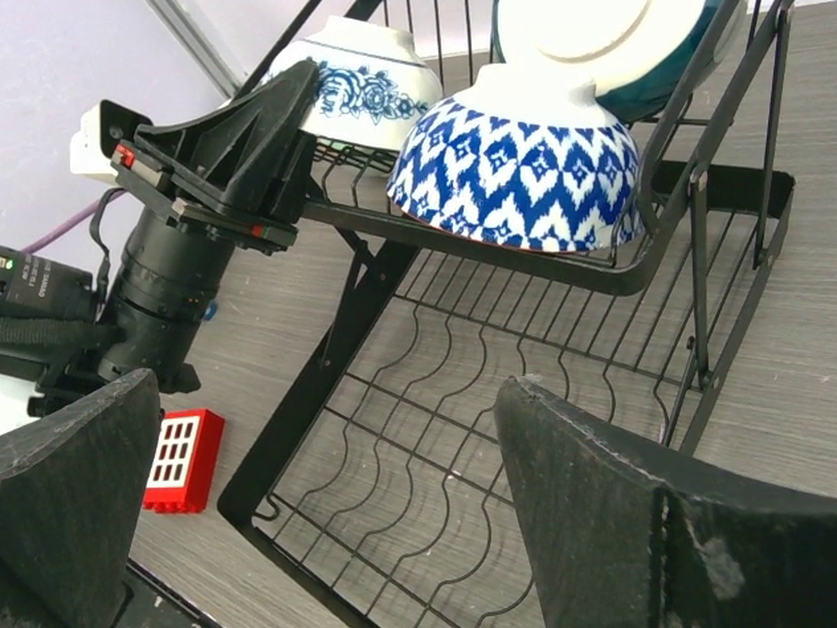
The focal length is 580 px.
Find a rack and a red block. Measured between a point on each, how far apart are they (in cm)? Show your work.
Rack: pixel (366, 496), depth ≈ 48.4 cm
Red block: pixel (182, 469), depth ≈ 56.3 cm
Difference across the image ≈ 17.7 cm
Depth difference = 56.3 − 48.4 = 7.9 cm
Straight-line distance = √(difference across the image² + depth difference²) = √(17.7² + 7.9²) = 19.4 cm
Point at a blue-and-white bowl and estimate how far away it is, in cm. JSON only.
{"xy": [514, 174], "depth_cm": 21.3}
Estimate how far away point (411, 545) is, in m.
0.444
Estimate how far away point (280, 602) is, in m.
0.478
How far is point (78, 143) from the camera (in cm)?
35.3
